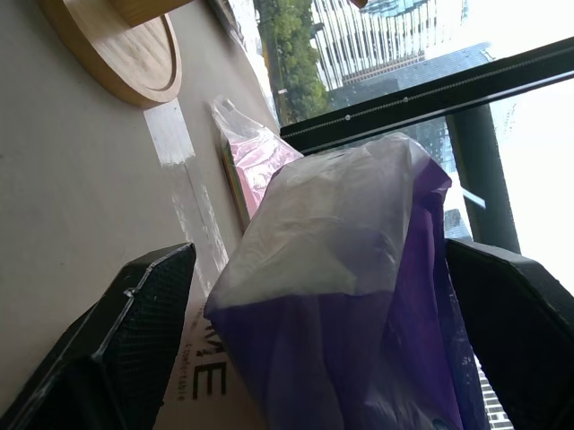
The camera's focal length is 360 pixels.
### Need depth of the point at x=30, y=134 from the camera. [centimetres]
10 centimetres

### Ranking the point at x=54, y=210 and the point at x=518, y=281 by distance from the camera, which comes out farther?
The point at x=54, y=210

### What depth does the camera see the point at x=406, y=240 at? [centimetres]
9 centimetres

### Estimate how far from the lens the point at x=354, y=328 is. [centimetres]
7 centimetres

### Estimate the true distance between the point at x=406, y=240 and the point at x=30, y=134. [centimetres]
11 centimetres

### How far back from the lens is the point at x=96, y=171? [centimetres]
12 centimetres

